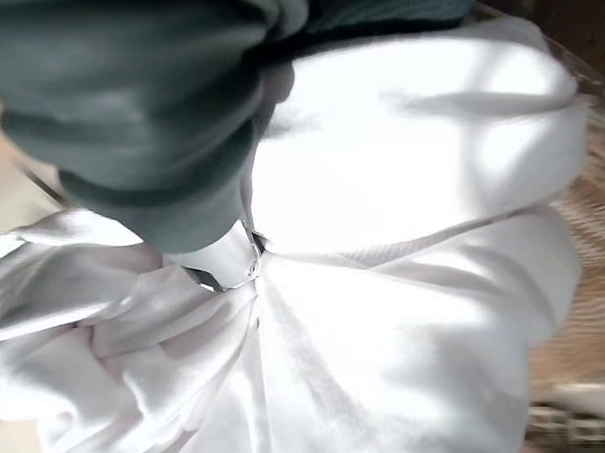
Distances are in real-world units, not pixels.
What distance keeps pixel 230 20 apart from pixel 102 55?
0.021m

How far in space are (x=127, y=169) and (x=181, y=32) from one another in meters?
0.029

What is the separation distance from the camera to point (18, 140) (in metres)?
0.061

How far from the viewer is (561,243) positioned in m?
0.092

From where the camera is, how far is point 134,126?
5.7 cm

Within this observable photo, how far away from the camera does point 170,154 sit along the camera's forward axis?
63mm

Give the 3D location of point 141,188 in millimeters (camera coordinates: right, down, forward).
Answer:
(-37, -9, 70)

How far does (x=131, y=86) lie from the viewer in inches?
2.01

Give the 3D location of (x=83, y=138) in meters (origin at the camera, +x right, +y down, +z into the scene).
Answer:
(-0.041, -0.017, 0.058)

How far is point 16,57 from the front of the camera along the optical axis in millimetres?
45

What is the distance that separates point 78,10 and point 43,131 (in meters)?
0.027

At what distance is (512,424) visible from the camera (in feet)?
0.265

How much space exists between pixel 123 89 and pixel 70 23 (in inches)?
0.41

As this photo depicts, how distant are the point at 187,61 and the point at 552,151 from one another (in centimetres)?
8.7

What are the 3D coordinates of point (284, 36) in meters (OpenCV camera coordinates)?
(-0.004, -0.038, 0.065)

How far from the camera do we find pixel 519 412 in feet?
0.272

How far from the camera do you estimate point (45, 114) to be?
0.056 meters
